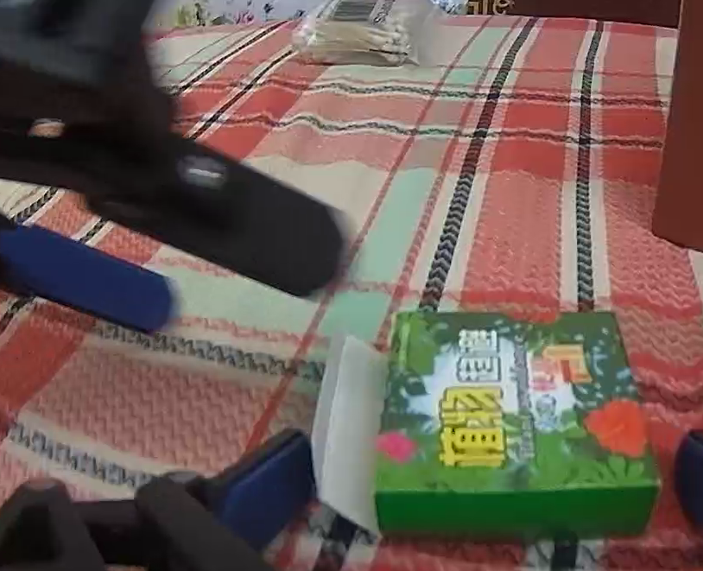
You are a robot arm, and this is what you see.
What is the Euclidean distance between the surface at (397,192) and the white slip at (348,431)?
146 mm

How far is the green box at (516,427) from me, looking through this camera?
119 mm

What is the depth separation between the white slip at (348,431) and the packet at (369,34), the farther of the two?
240 mm

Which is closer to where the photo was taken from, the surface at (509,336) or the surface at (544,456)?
The surface at (544,456)

